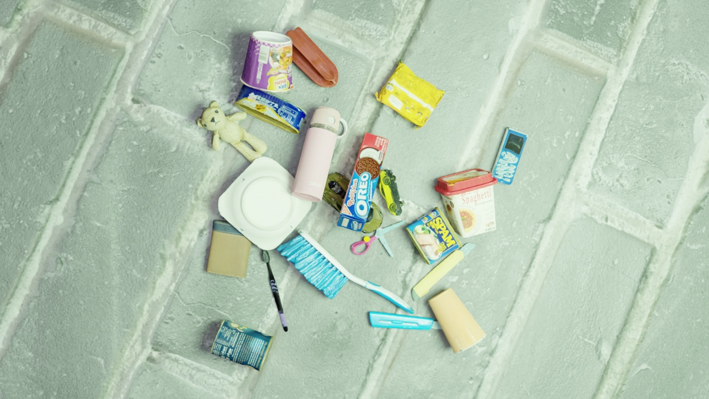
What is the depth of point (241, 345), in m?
1.023
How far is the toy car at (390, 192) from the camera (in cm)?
110.5
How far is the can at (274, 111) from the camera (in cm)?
107.8
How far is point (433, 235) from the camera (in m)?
1.075
